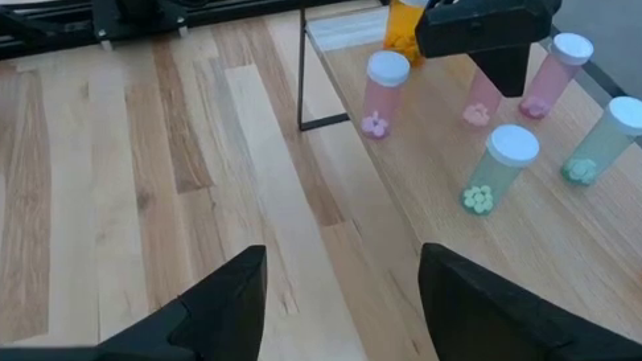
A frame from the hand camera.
Is the gap between the gripper fingertips and the white cap at <511, 142> larger than 30 centimeters, measured in a straight line? -> No
Keeping the gripper fixed, does the white-capped pink bottle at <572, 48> need to slide rightward to come in line with it? -> No
The white cap at <511, 142> remains still. In the picture, must the white-capped pink bottle travel down or up to get to it? -> Down
